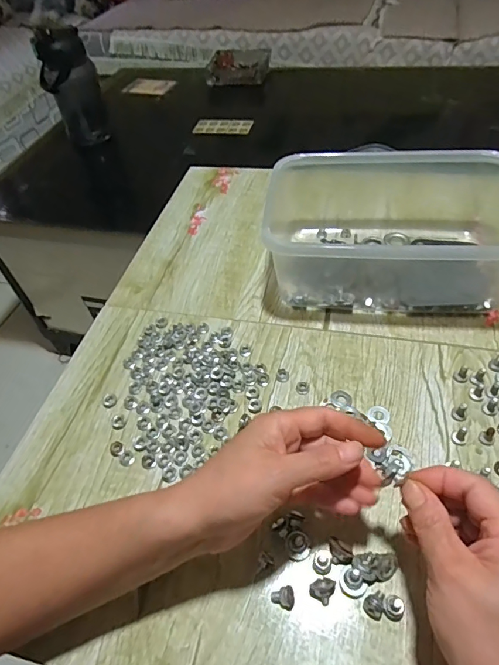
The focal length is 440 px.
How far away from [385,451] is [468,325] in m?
0.16

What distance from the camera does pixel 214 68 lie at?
1.08 m

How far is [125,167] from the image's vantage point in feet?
3.21

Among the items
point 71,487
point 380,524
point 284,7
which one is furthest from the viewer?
point 284,7

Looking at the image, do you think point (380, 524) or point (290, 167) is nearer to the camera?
point (380, 524)

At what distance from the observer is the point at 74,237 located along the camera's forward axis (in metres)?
0.97

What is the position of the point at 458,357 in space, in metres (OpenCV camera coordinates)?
(0.188, 0.023, 0.399)

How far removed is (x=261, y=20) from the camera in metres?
1.46

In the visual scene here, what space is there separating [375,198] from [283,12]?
1225 mm

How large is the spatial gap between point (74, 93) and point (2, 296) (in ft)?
1.84

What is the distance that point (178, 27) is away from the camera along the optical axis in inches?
61.08

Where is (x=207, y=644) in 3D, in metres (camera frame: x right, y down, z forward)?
(-0.027, 0.195, 0.278)

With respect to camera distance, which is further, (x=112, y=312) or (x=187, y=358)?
(x=112, y=312)

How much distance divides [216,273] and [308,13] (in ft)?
4.42

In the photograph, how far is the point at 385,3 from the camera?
1.50 meters

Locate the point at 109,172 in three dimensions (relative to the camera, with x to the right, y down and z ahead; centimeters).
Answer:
(-30.6, -34.9, 96.9)

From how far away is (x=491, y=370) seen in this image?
0.38 meters

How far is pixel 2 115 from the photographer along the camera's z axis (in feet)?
4.63

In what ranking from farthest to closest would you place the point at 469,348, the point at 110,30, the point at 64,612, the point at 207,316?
the point at 110,30 → the point at 207,316 → the point at 469,348 → the point at 64,612

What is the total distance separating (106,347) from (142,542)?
0.787 feet

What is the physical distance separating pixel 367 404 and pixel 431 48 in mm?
1433

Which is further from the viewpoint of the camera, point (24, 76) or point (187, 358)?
point (24, 76)

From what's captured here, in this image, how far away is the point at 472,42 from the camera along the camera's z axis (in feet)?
4.34
